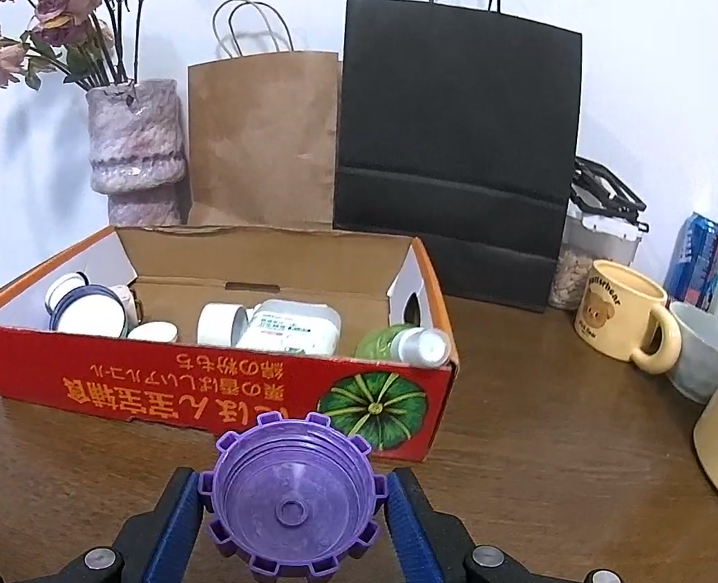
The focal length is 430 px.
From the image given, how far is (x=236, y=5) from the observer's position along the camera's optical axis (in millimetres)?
467

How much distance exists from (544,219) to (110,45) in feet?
1.843

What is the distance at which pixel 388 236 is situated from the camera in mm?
411

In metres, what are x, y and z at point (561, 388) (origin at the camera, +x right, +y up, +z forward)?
(0.175, -0.075, 0.327)

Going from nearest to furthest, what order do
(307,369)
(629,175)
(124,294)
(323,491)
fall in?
(323,491) < (307,369) < (124,294) < (629,175)

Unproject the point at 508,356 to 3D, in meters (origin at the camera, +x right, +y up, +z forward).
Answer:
(0.136, -0.054, 0.365)

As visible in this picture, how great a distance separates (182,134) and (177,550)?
569 mm

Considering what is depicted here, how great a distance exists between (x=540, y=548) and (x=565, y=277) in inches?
13.72

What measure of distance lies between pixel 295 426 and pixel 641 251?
618mm

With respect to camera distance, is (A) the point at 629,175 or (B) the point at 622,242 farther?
(A) the point at 629,175

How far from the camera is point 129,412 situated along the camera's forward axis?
9.08 inches

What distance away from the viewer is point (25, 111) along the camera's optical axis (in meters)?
0.548

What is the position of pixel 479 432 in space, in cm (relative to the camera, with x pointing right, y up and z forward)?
(8.4, -9.2, 26.9)

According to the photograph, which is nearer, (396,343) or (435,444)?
(396,343)

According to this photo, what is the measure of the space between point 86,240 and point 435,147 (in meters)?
0.365

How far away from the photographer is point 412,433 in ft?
0.741

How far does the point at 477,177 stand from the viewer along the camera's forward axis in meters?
0.427

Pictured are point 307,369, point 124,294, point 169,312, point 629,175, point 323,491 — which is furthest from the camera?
point 629,175

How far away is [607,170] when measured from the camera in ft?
1.567

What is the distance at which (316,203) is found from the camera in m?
0.500

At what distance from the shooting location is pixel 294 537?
0.101m

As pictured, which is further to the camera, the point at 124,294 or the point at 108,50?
the point at 108,50

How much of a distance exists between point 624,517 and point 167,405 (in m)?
0.297
